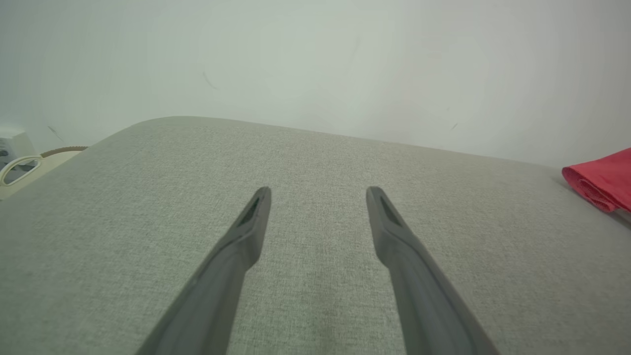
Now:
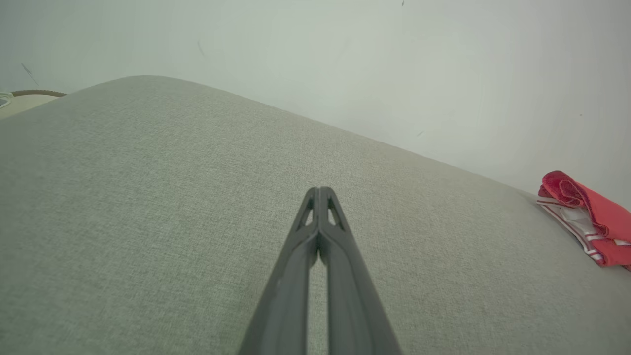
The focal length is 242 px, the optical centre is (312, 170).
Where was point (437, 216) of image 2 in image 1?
[511, 241]
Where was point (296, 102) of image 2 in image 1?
[313, 116]
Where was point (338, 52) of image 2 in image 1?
[350, 55]
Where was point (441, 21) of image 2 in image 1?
out of view
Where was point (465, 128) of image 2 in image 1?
[510, 112]
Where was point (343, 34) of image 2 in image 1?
[352, 35]
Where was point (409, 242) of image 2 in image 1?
[486, 291]
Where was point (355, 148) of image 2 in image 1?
[388, 163]
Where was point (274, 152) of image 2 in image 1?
[293, 189]
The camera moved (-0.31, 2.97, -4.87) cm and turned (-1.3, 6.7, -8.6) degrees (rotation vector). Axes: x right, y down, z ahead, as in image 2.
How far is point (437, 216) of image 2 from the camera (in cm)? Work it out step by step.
Match in image 1: (511, 241)
Lens distortion: too large to triangulate
Estimated depth: about 28.1 cm
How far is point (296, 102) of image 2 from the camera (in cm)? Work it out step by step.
Match in image 1: (313, 116)
Lens distortion: small
With the camera's turn undone = (313, 116) rotated by (1.3, -6.7, 8.6) degrees = (293, 109)
Parallax in y = 109 - 102 = 7 px, too small to triangulate
Estimated depth: about 58.2 cm
